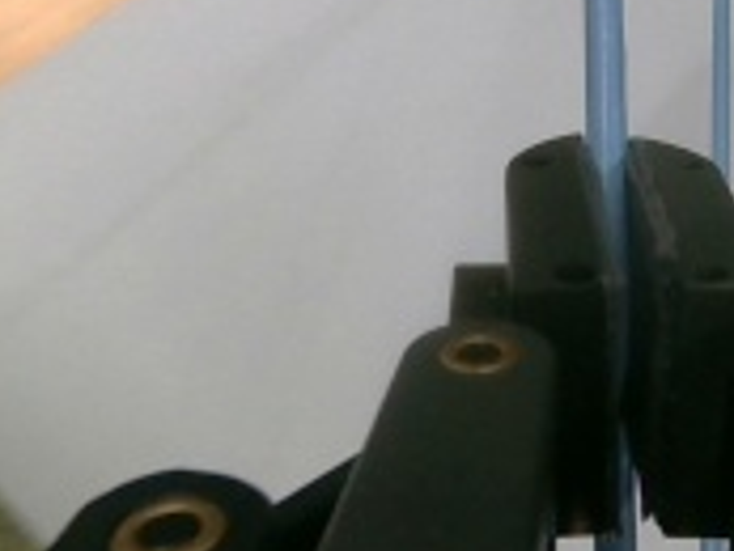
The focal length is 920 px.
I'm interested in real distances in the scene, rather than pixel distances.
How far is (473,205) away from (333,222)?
0.054 m

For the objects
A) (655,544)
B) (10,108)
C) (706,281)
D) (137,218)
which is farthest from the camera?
(10,108)

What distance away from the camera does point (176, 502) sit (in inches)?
2.73

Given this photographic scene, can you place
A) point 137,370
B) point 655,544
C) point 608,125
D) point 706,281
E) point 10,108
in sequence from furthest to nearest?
point 10,108 → point 137,370 → point 655,544 → point 608,125 → point 706,281

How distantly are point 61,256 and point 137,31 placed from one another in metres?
0.108

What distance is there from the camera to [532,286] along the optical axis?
0.291ft

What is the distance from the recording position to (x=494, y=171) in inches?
14.46

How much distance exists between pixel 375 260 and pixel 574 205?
0.255 meters

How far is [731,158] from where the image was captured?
355 millimetres

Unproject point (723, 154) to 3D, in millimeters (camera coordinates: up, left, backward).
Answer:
(50, -144, -355)

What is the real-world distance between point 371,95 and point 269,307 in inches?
3.99

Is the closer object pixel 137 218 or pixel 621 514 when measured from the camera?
pixel 621 514

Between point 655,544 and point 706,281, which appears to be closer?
point 706,281

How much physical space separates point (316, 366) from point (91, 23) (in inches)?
7.50

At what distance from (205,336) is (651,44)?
21.9cm

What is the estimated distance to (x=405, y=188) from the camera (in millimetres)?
369

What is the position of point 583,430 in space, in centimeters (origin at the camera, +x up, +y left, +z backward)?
(-1.5, -2.1, -8.9)

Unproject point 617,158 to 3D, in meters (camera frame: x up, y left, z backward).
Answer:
(0.015, -0.031, -0.111)

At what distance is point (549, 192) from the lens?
4.16 inches

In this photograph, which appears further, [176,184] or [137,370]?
[176,184]

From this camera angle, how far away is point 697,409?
0.084 meters

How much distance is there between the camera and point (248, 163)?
38.3 centimetres

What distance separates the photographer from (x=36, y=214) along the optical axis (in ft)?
1.262
